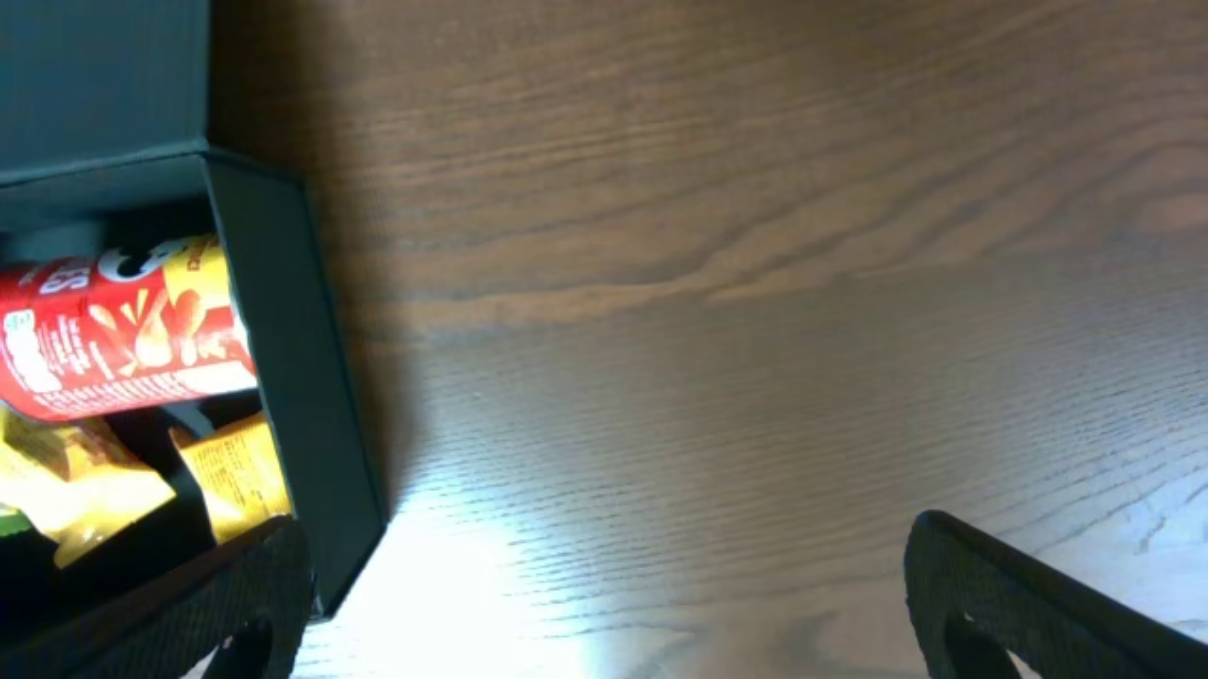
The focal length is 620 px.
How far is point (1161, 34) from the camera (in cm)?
30.8
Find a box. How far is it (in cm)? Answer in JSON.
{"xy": [116, 172], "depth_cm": 20.6}
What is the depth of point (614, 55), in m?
0.288
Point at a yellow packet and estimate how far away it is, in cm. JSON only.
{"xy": [233, 463], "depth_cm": 24.3}
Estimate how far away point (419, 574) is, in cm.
31.6
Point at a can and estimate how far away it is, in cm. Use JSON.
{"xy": [123, 327], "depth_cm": 20.4}
